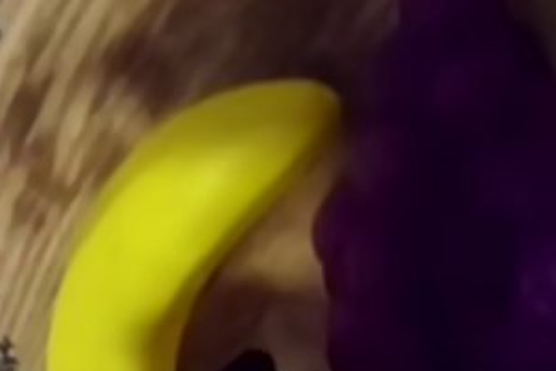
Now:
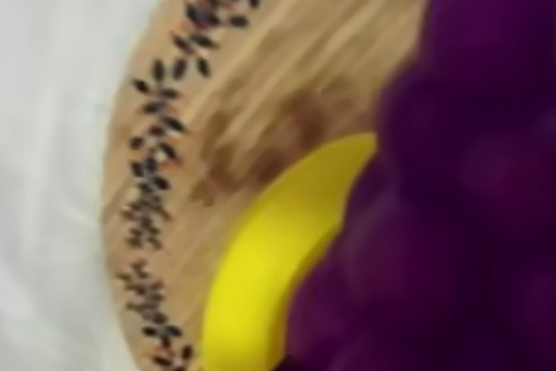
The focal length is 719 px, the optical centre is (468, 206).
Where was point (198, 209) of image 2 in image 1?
[27, 236]
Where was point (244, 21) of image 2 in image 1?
out of view
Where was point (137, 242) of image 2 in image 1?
out of view
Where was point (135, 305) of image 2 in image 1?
out of view
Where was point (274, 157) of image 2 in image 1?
[113, 143]
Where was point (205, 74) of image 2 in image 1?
out of view
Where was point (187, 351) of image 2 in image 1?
out of view
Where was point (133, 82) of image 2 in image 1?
out of view
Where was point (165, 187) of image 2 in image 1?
out of view
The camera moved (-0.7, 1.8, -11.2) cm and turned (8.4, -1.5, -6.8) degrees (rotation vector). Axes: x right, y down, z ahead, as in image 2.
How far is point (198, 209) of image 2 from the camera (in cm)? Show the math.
Same point in image 1: (27, 236)
Lens distortion: too large to triangulate
Estimated depth ≈ 28.6 cm
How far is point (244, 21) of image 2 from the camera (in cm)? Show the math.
Same point in image 1: out of view, so can't triangulate
Estimated depth ≈ 26.4 cm
